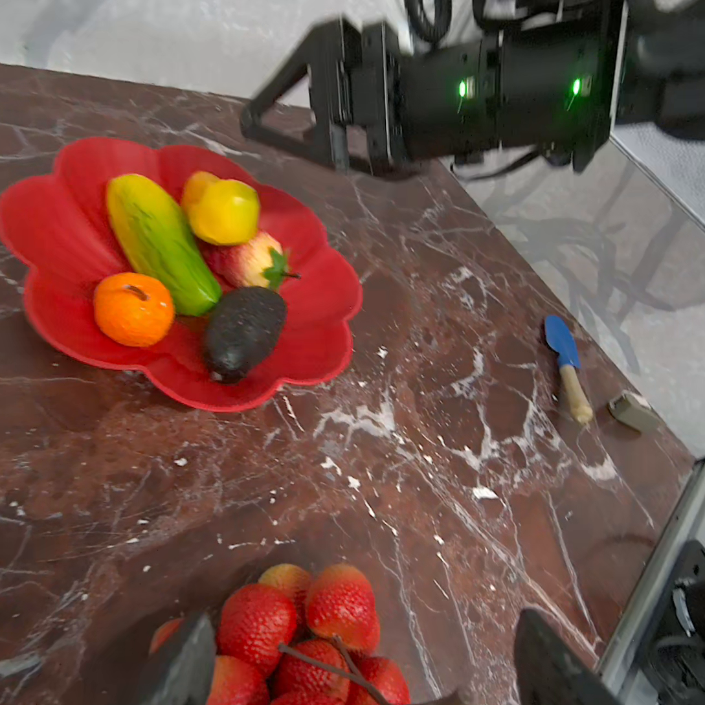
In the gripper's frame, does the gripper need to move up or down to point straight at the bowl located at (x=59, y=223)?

up

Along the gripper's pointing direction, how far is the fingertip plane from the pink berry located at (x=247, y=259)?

about 30.9 cm

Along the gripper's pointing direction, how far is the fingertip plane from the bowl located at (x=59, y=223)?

about 25.7 cm

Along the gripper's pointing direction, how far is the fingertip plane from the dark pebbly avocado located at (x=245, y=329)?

about 23.4 cm

